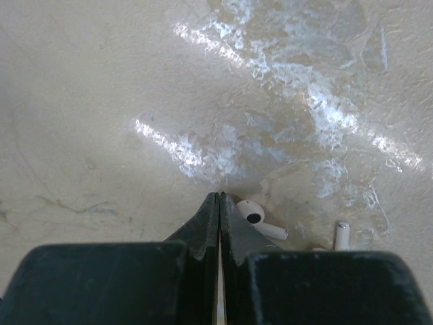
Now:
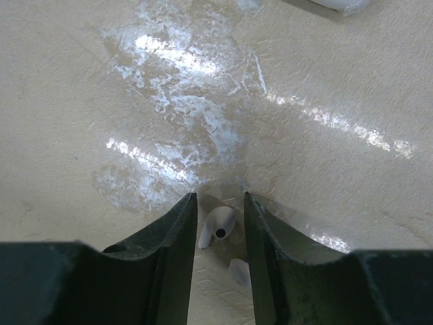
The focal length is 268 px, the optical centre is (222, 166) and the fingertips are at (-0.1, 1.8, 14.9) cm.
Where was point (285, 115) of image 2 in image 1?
[404, 97]
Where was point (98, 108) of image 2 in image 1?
[186, 67]
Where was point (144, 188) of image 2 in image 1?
[223, 161]
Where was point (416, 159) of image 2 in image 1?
out of view
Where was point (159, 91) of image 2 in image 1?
[259, 55]
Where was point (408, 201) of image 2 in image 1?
out of view
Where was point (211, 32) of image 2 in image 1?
out of view
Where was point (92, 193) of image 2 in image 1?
[164, 159]
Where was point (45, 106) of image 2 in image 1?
[127, 59]
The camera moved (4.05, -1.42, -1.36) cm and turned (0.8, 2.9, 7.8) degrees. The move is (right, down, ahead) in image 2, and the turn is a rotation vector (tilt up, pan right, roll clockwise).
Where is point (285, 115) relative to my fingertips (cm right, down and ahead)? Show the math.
Match in image 1: (404, 97)
Lens distortion: small
Corrected for the turn = (404, 97) rotated by (-0.8, -2.9, -7.8) degrees = (374, 81)
Parallax in x = 374 − 285 = 89 px
Pixels from centre = 374 − 222 = 152 px
Depth = (focal length × move right − pixels from centre × move ahead) / parallax = (268 × 4.05 − 152 × (-1.36)) / 89 = (1085.4 − (-206.72)) / 89 = 1292.12 / 89 = 14.5 cm
Right of the camera = (x − centre x) × depth / focal length = (285 − 222) × 14.5 / 268 = 3.4 cm
Down from the camera = (y − centre y) × depth / focal length = (115 − 166) × 14.5 / 268 = -2.8 cm
Offset = (right, down, depth) − fingertips = (3.4, -2.8, 14.5) − (-0.1, 1.8, 14.9) = (3.5, -4.6, -0.4) cm
Between the fingers? no
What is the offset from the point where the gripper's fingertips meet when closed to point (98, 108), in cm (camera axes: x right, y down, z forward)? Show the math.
Match in image 1: (186, 67)
Lens distortion: small
Corrected for the turn = (186, 67) rotated by (-0.8, -2.9, -7.8) degrees = (159, 77)
Parallax in x = 159 − 98 = 61 px
Pixels from centre = 159 − 222 = -63 px
Depth = (focal length × move right − pixels from centre × move ahead) / parallax = (268 × 4.05 − (-63) × (-1.36)) / 61 = (1085.4 − 85.68) / 61 = 999.72 / 61 = 16.4 cm
Right of the camera = (x − centre x) × depth / focal length = (98 − 222) × 16.4 / 268 = -7.6 cm
Down from the camera = (y − centre y) × depth / focal length = (108 − 166) × 16.4 / 268 = -3.5 cm
Offset = (right, down, depth) − fingertips = (-7.6, -3.5, 16.4) − (-0.1, 1.8, 14.9) = (-7.5, -5.3, 1.5) cm
Between the fingers? no
